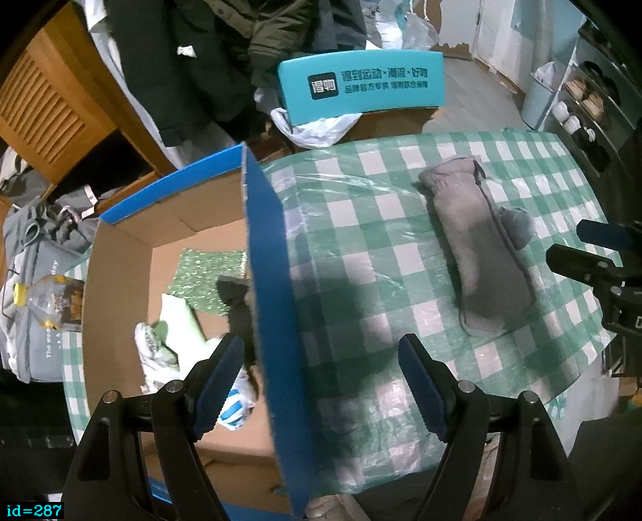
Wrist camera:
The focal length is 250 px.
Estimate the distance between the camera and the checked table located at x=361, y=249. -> 0.262 m
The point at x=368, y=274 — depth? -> 0.252 m
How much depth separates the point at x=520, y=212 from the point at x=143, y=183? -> 0.391 m
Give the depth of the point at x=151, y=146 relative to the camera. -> 0.532 m
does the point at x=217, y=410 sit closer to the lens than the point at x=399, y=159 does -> Yes
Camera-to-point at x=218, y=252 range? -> 0.284 m
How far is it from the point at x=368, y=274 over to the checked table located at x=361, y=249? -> 0.030 m
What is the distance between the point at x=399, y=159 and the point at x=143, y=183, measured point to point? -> 0.752 m
